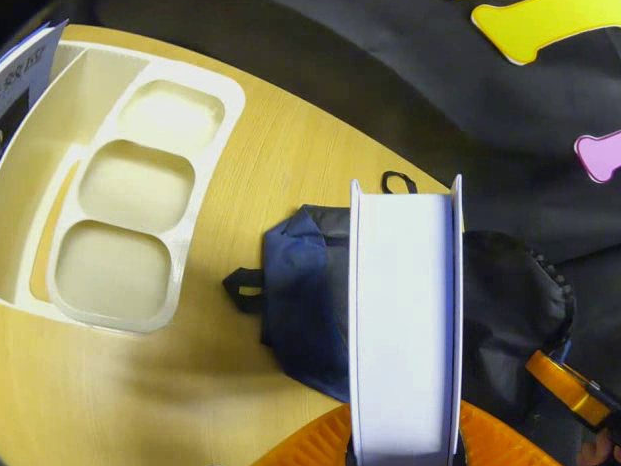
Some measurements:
* **farther item, the white book at (405,347) vs the navy schoolbag at (301,301):** the navy schoolbag
* **farther item, pixel (354,275) vs pixel (224,223):** pixel (224,223)
* **farther item, pixel (532,205) vs pixel (616,145):** pixel (532,205)
* **farther item, pixel (619,78) vs pixel (600,166):** pixel (600,166)
* **3D distance between the navy schoolbag at (301,301) and the white book at (405,347):** 0.297 meters
* **depth of pixel (283,68):** 0.478 meters
* **pixel (616,145) to pixel (619,78) straight line:** 0.185 meters
* **estimated 3D distance, pixel (283,68) to pixel (224,223):** 0.311 meters
